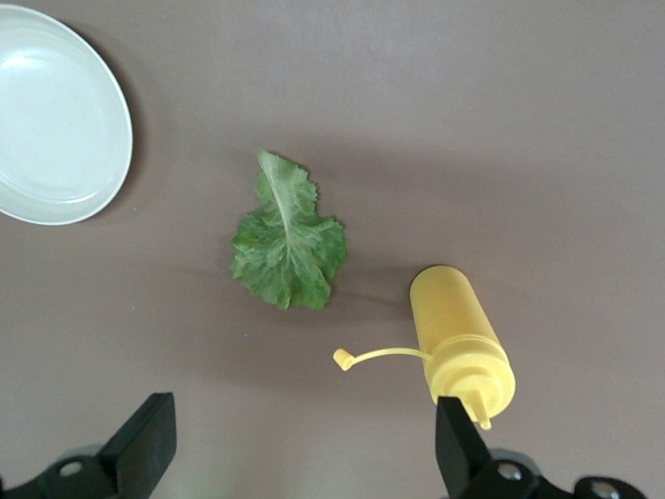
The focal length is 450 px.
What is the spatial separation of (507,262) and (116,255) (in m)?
0.419

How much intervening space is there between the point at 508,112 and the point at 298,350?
33.4 centimetres

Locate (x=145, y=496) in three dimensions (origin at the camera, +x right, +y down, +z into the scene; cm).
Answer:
(-5.4, 7.1, 12.9)

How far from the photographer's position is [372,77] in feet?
1.327

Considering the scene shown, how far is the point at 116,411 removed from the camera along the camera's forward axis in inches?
22.17

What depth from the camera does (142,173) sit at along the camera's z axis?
45.3 centimetres

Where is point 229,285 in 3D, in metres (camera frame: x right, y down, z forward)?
(-0.114, 0.040, 0.492)

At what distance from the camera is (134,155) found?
1.468 feet

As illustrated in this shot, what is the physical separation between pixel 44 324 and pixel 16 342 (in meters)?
0.047

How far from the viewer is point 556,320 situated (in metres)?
0.476

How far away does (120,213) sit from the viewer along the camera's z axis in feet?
1.543

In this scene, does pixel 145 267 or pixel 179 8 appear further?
pixel 145 267

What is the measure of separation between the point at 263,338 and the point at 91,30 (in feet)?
1.156

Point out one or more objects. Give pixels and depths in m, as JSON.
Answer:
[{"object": "mustard bottle", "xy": [459, 338], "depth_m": 0.323}, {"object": "lettuce leaf", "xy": [287, 245], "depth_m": 0.451}]

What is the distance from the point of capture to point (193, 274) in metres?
0.490

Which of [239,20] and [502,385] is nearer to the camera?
[502,385]

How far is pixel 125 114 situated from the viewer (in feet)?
1.342
